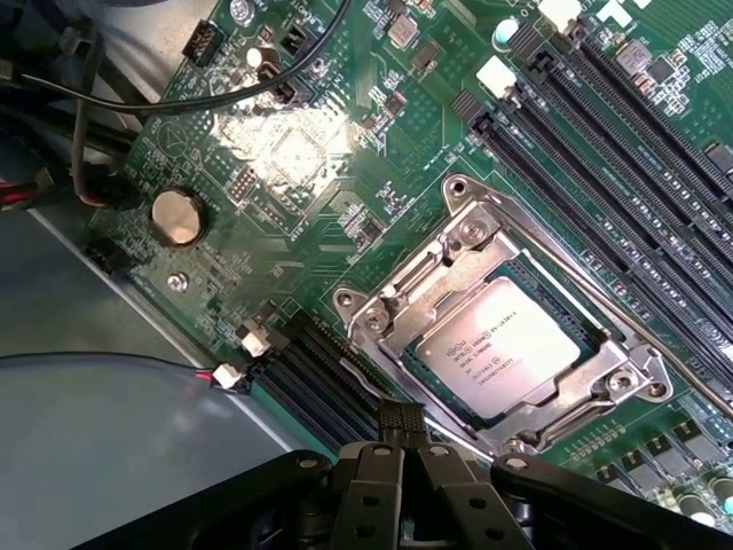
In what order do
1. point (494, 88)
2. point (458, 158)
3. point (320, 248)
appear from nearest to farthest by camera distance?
point (494, 88) → point (458, 158) → point (320, 248)

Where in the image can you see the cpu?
[498, 344]

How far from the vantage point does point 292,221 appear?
158 mm

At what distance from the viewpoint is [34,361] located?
0.451ft

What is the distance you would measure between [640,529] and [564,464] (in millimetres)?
94

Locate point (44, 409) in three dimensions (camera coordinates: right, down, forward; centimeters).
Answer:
(-9.5, 3.8, 13.1)

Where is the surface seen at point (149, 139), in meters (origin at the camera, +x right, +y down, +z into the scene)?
(-0.078, -0.051, 0.161)

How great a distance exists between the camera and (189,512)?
3.12 inches

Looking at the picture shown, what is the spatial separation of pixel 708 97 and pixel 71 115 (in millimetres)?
215

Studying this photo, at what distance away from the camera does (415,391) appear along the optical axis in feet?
0.541

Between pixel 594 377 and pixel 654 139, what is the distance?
0.072 meters

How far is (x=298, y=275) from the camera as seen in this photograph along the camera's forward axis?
0.164 meters

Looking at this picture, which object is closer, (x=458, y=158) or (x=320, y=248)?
(x=458, y=158)

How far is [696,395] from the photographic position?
5.64 inches

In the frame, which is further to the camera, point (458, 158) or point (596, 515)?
point (458, 158)

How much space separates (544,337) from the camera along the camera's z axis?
0.142 metres

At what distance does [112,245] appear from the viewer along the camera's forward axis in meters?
0.178

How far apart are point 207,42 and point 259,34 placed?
0.054 feet
